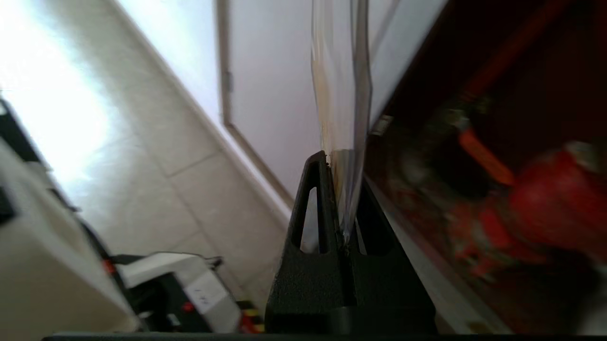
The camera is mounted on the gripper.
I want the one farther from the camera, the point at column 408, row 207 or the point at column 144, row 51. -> point at column 144, row 51
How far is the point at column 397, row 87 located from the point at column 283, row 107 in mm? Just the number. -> 663
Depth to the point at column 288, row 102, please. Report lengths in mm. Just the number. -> 920
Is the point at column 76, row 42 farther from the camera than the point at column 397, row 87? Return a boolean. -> true
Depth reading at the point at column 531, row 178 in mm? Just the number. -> 319
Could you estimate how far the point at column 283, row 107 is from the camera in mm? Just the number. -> 954
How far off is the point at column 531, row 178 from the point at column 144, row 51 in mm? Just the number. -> 1981
